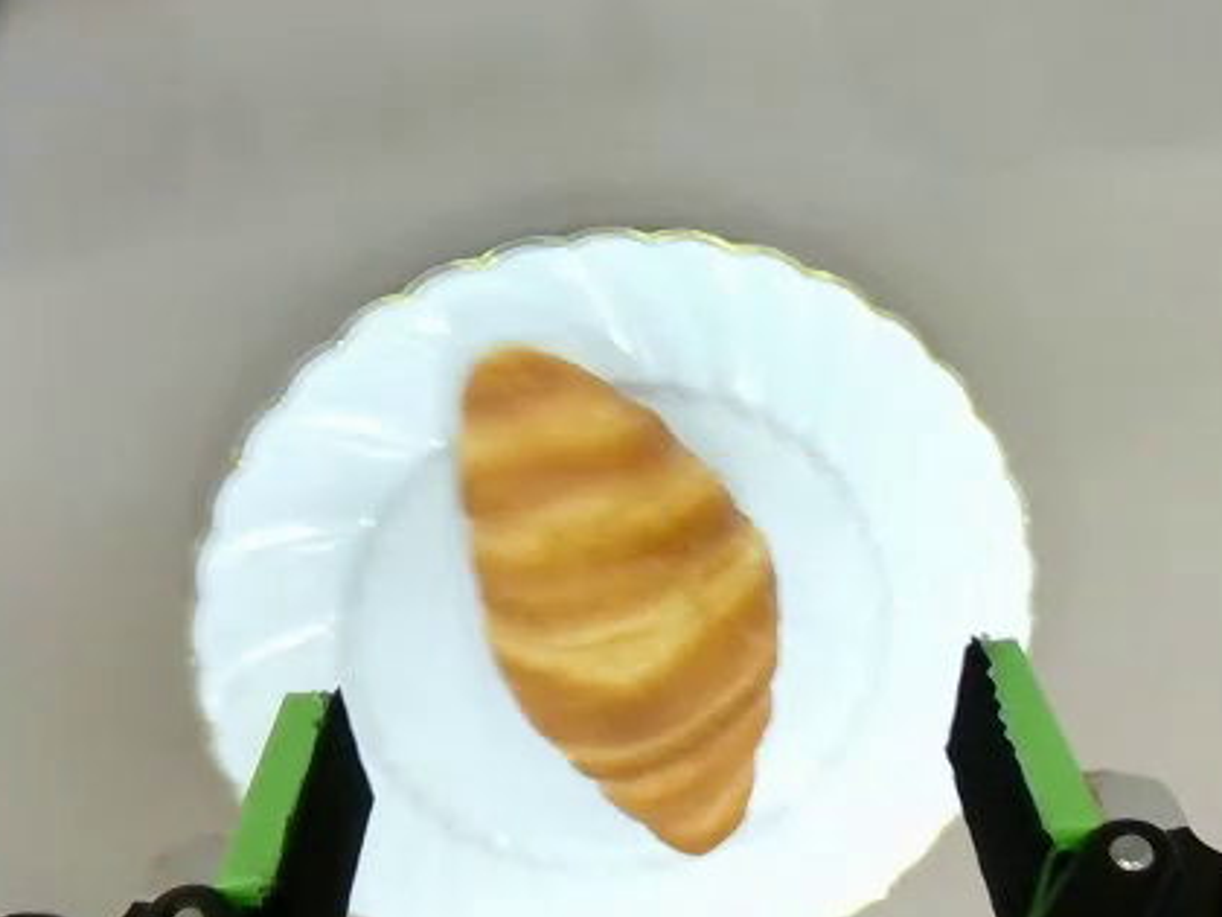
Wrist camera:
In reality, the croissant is 6.9 cm wide.
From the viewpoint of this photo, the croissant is 22.8 cm away.
